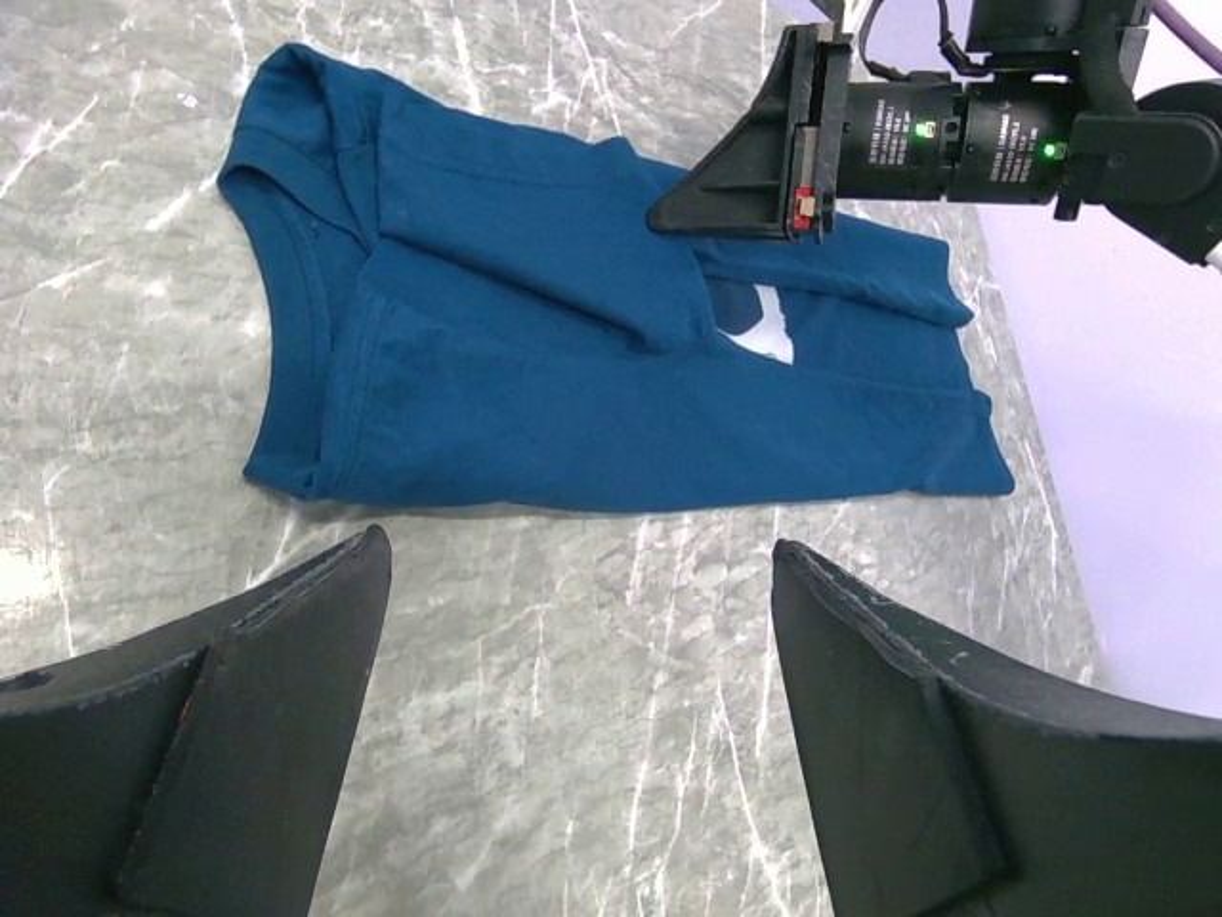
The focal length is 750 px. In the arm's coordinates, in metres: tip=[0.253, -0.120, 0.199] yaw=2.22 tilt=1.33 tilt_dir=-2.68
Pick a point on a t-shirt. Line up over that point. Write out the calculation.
T-shirt: pixel (518, 363)
Spot straight below the gripper: (300, 649)
Offset right in the image ≈ 0.076 m
Offset up in the image ≈ 0.143 m
Image right, in the arm's axes = (cos(yaw), sin(yaw)) = (cos(2.22), sin(2.22)) = (-0.605, 0.797)
Image up, in the arm's axes = (-sin(yaw), cos(yaw)) = (-0.797, -0.605)
Move = offset right · image right + offset up · image up = 0.076 · (-0.605, 0.797) + 0.143 · (-0.797, -0.605) = (-0.160, -0.026) m
Goal = tip + move = (0.253, -0.120) + (-0.160, -0.026) = (0.093, -0.146) m
Length of the move = √((-0.160)² + (-0.026)²) = 0.162 m
Lined up already (within 0.02 m)? 0.162 ≥ 0.02, so no
